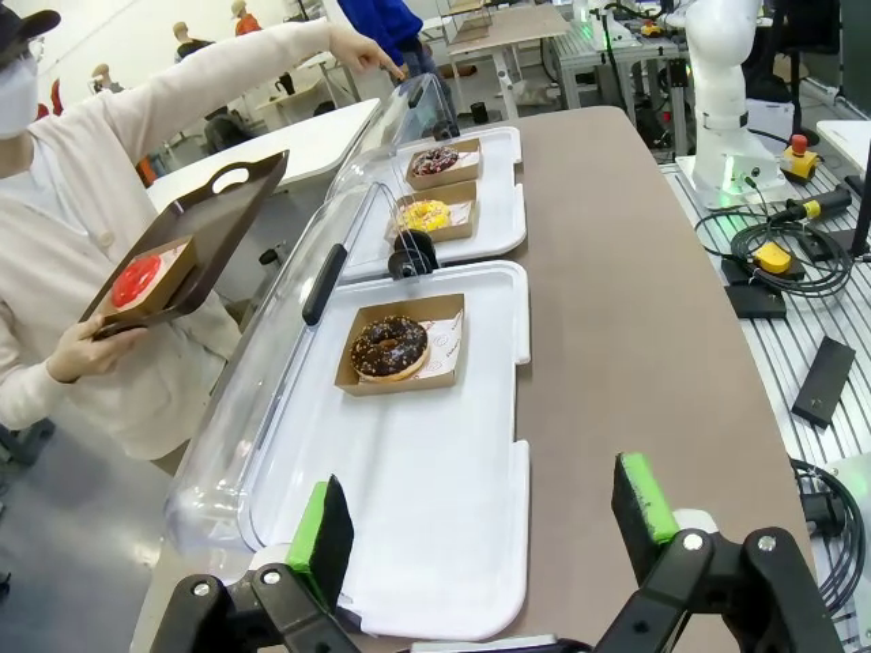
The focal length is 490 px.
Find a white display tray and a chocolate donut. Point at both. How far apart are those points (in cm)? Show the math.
White display tray: at (430, 468), depth ≈ 46.1 cm
Chocolate donut: at (391, 347), depth ≈ 56.2 cm
Offset in the image plane ≈ 12.2 cm
Depth offset = 56.2 − 46.1 = 10.1 cm
Straight-line distance = √(offset in the image plane² + depth offset²) = √(12.2² + 10.1²) = 15.8 cm
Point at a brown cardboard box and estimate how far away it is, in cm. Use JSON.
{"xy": [442, 306], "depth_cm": 60.3}
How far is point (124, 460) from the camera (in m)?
1.868
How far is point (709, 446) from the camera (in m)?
0.396
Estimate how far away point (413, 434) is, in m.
0.498
